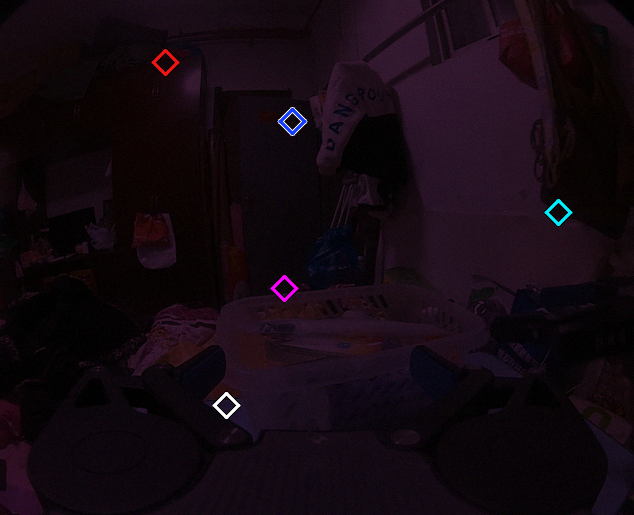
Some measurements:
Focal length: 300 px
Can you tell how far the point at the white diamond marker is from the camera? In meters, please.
Its depth is about 0.35 meters.
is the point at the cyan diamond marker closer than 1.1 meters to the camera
Yes
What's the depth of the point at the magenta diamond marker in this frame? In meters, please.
About 2.81 meters from the camera.
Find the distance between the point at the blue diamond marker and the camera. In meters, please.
Somewhere near 2.47 meters.
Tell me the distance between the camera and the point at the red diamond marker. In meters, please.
I'd say 1.69 meters.
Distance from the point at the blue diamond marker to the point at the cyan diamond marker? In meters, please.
Around 2.52 meters, point to point.
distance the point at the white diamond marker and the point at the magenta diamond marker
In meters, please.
~2.47 meters
